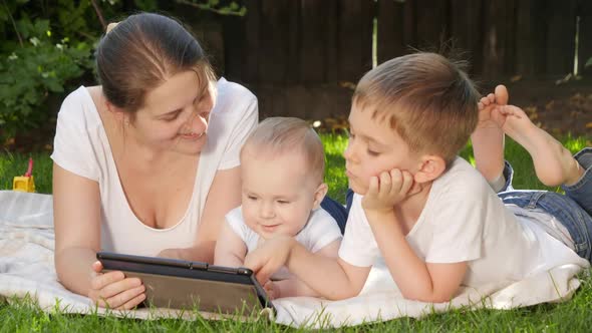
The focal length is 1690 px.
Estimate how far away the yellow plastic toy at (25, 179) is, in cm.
854.5
